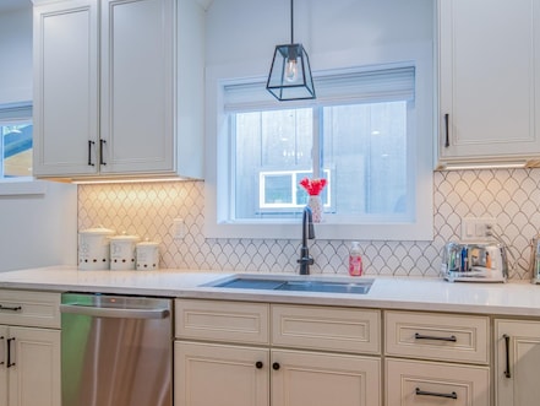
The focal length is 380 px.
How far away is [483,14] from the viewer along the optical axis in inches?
66.5

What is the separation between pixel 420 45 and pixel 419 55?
0.17 feet

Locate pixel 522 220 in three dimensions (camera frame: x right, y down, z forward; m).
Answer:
(1.32, 0.09, 1.88)

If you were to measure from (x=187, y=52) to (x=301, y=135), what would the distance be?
0.83 meters

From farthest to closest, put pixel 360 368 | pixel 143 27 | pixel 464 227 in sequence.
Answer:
1. pixel 143 27
2. pixel 464 227
3. pixel 360 368

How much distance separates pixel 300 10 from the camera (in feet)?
7.73

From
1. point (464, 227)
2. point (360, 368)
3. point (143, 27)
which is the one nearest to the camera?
point (360, 368)

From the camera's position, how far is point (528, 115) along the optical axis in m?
1.61

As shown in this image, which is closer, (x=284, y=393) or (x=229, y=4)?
(x=284, y=393)

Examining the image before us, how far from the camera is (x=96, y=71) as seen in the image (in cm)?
244

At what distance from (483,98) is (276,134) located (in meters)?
1.27

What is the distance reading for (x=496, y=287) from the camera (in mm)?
1655

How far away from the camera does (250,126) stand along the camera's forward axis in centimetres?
261

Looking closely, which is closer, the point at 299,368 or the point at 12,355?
the point at 299,368

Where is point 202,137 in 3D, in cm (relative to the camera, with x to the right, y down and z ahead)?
(-42, -41, 253)

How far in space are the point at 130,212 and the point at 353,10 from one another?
191cm

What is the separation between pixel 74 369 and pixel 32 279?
1.88ft

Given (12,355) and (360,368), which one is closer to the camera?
(360,368)

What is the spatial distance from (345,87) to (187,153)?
1025mm

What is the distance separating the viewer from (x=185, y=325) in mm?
1812

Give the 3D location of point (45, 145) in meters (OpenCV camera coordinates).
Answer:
(-1.36, -0.35, 2.55)

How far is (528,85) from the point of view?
162 cm

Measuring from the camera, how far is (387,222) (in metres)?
2.21
